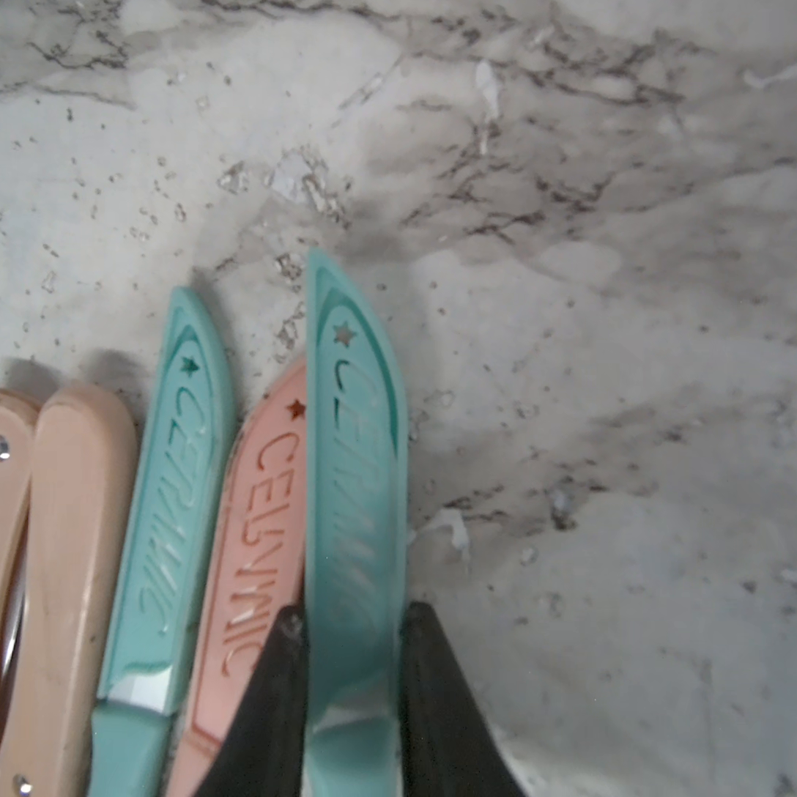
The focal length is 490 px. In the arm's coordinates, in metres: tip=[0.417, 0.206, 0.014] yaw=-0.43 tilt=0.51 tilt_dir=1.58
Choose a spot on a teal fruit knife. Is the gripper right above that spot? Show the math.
Teal fruit knife: at (354, 488)
Where the gripper would land: (345, 635)
Gap right in the picture ~ 0.004 m
Gap up in the picture ~ 0.028 m
Picture right, in the arm's axes = (cos(yaw), sin(yaw)) = (cos(-0.43), sin(-0.43)) = (0.909, -0.417)
Picture up, in the arm's axes = (-sin(yaw), cos(yaw)) = (0.417, 0.909)
Move = gap right * picture right + gap up * picture up = 0.004 * (0.909, -0.417) + 0.028 * (0.417, 0.909) = (0.015, 0.024) m
New position = tip + move = (0.417, 0.206) + (0.015, 0.024) = (0.432, 0.230) m
Length of the move = sqrt(0.015**2 + 0.024**2) = 0.028 m
Lined up (within 0.02 m)? 0.028 >= 0.02, so no
